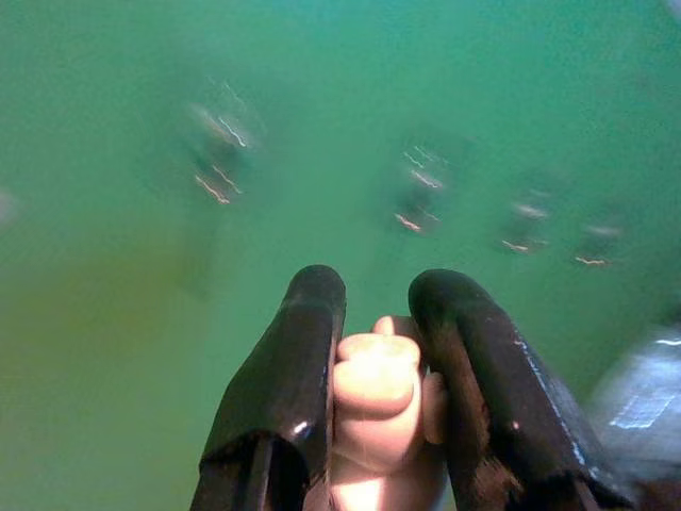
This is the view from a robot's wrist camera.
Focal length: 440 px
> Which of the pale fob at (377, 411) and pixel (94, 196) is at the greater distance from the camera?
Pixel (94, 196)
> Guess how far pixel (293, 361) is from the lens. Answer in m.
0.065 metres
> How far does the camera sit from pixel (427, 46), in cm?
18.9 centimetres
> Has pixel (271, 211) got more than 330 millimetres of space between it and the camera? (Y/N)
N
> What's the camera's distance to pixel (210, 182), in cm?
18.1 centimetres
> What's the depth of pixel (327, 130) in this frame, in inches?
7.5 inches
